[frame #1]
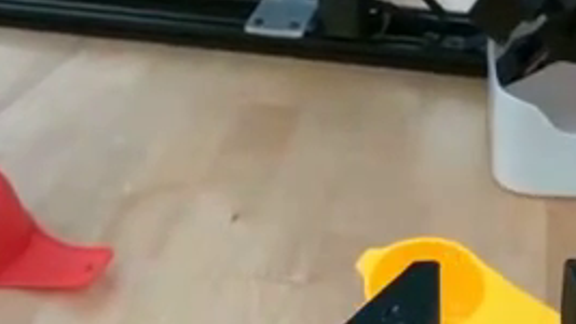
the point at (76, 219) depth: 48.1 centimeters
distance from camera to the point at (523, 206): 44.8 centimeters
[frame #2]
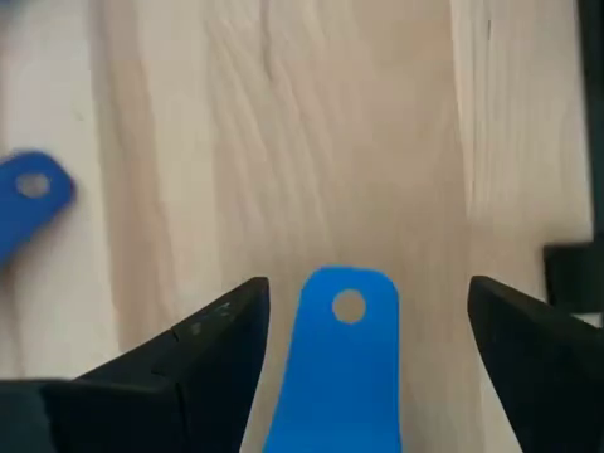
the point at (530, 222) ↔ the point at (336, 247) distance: 7.5 centimeters
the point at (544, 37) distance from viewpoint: 14.8 centimeters
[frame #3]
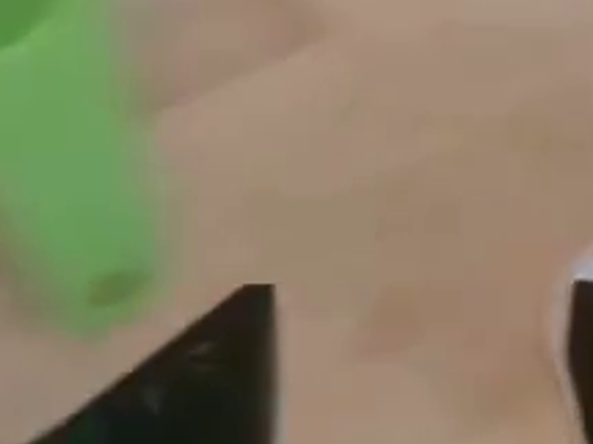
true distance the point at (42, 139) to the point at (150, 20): 4.9 centimeters
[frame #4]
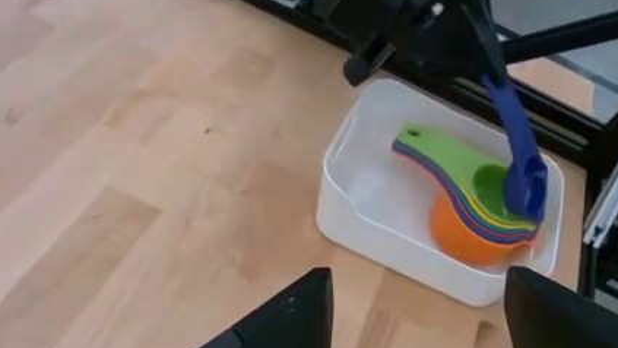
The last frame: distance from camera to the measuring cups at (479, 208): 36.9 centimeters
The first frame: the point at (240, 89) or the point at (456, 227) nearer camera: the point at (456, 227)
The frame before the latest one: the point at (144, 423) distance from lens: 7.0 centimeters
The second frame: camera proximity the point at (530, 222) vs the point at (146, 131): the point at (530, 222)
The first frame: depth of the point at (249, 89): 57.4 centimeters
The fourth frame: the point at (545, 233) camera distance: 36.5 centimeters
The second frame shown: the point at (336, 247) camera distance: 16.1 centimeters
